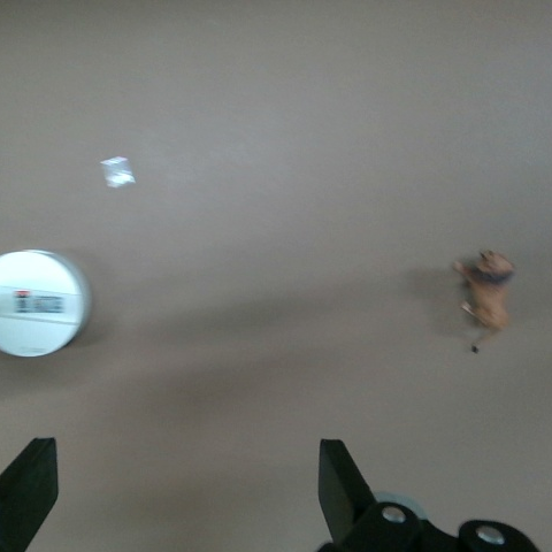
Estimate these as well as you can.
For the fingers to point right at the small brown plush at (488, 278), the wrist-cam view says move up.
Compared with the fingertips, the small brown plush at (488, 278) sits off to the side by 299 mm right.
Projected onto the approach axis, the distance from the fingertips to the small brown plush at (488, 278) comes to 313 mm.
